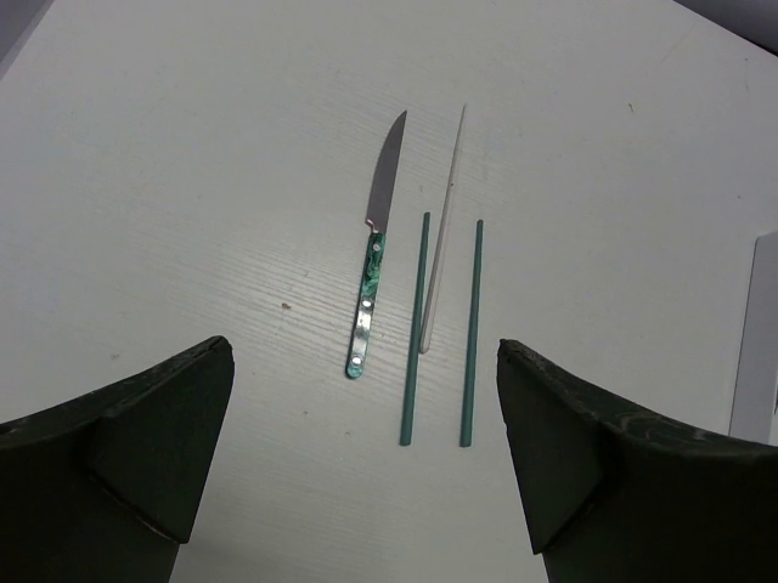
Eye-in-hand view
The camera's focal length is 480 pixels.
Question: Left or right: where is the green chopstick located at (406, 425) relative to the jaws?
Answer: Right.

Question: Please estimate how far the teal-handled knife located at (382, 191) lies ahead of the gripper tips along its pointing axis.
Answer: 23.6 cm.

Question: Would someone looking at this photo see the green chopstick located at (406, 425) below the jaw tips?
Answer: Yes.

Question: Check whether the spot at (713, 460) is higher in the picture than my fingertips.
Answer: No.

